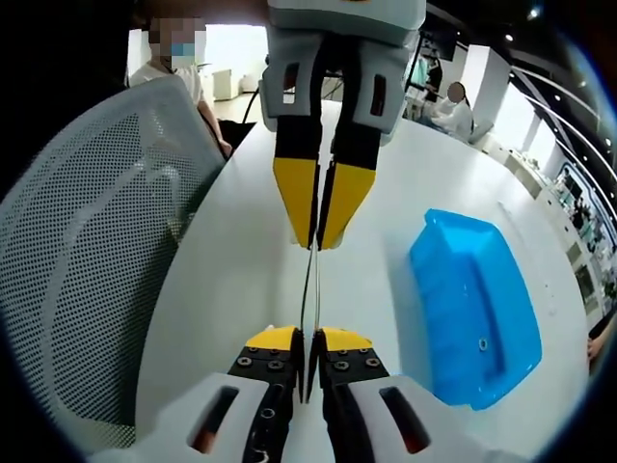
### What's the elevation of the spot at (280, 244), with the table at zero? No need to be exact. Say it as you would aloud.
Zero millimetres.

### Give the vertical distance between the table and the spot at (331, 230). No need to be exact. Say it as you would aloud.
Seventy millimetres.

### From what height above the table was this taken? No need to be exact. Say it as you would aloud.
One hundred forty-five millimetres.

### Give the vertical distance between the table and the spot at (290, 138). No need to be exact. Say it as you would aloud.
One hundred six millimetres.

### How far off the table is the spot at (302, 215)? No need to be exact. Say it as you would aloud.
Seventy-five millimetres.

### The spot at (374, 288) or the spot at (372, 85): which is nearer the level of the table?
The spot at (374, 288).

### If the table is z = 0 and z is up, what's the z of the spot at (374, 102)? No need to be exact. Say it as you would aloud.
One hundred twenty-eight millimetres.

